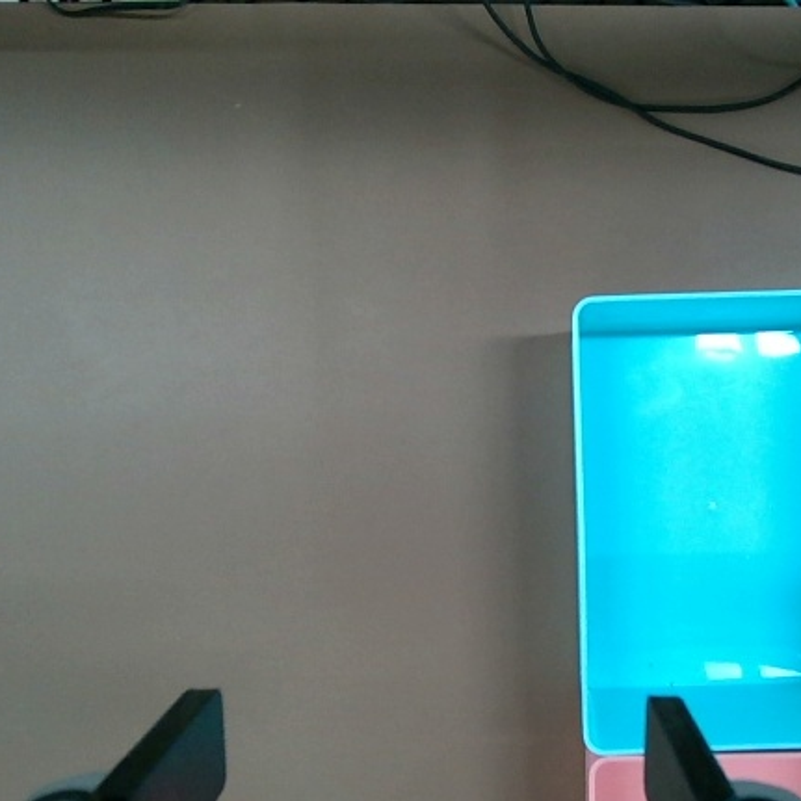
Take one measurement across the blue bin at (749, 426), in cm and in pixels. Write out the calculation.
True size ≈ 32.0 cm
Edges: (746, 293), (758, 748)
Apparent size = √((758 - 746)² + (748 - 293)²) = 455 px
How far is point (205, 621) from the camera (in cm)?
60.3
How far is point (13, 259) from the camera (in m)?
0.60
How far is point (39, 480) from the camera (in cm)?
60.1
